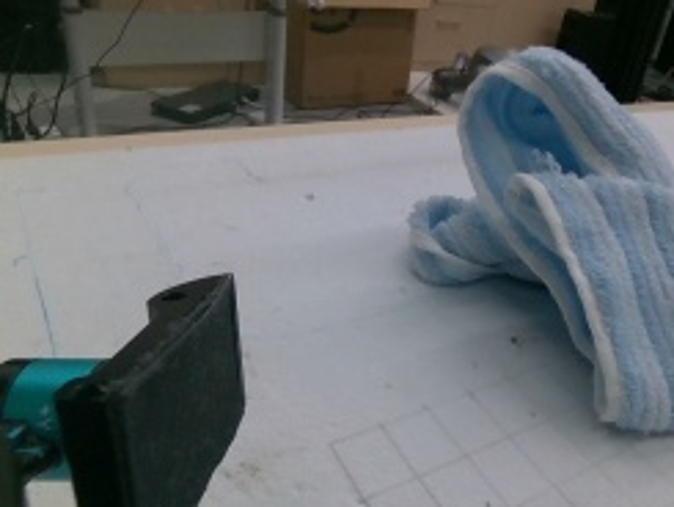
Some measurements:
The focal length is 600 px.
depth check: the towel seen at [595, 241] vs the spot at pixel [34, 73], which is farther
the spot at pixel [34, 73]
Which of the spot at pixel [254, 301] and the spot at pixel [301, 70] is the camera farther from?
the spot at pixel [301, 70]
I want to know how far the spot at pixel [34, 73] is from the towel seen at [595, 241]. Give it in cm.
219.7 centimetres
I need to know if the spot at pixel [56, 92] is closer than 300 centimetres to the camera.
yes
